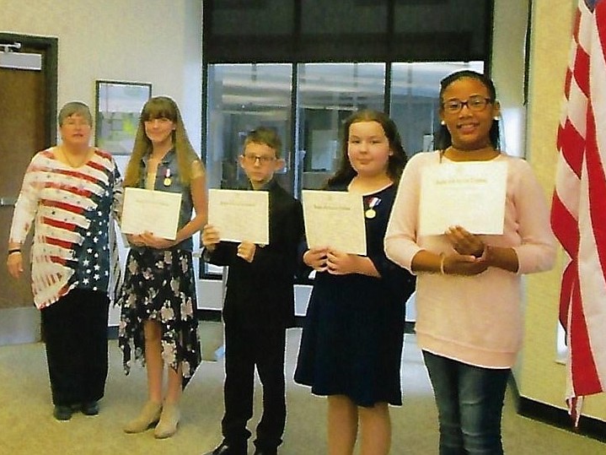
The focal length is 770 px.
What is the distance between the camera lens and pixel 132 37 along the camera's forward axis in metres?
5.37

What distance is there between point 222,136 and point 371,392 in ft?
13.8

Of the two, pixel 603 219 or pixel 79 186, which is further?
pixel 79 186

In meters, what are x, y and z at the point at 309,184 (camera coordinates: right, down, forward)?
(0.05, -0.35, 6.19)

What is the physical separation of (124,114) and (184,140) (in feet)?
7.47

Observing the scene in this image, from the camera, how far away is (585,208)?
1.87 m

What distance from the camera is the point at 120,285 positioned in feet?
12.3

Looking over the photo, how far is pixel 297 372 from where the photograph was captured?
2543 millimetres

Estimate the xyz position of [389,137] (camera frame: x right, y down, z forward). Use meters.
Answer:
(0.27, -0.29, 2.43)

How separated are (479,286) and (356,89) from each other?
14.1 feet

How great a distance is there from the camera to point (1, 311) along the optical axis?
5.13 m

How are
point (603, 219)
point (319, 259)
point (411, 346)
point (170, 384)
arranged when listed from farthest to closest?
point (411, 346) > point (170, 384) > point (319, 259) > point (603, 219)

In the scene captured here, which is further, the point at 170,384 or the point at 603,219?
the point at 170,384

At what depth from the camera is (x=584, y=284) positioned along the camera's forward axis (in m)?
1.85

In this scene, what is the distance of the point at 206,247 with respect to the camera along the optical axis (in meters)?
2.86

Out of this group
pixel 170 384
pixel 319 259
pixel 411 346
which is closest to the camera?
pixel 319 259

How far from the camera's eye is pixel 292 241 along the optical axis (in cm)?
281

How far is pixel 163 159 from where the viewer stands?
3228 mm

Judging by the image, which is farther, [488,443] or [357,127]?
[357,127]

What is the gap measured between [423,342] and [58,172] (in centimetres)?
215

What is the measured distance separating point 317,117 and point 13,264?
318cm

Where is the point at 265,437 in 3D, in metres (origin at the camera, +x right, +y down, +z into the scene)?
(-0.15, 0.81, 2.94)

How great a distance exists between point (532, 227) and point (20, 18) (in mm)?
4149
